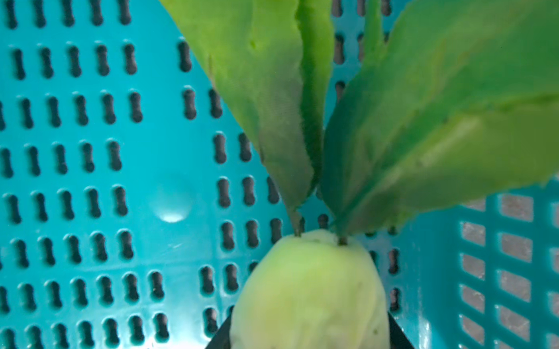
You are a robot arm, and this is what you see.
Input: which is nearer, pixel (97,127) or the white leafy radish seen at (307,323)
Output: The white leafy radish seen at (307,323).
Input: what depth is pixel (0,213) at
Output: 4.1 in.
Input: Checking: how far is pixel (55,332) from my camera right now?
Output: 4.3 in.
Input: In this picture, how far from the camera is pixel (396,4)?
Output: 3.6 in.
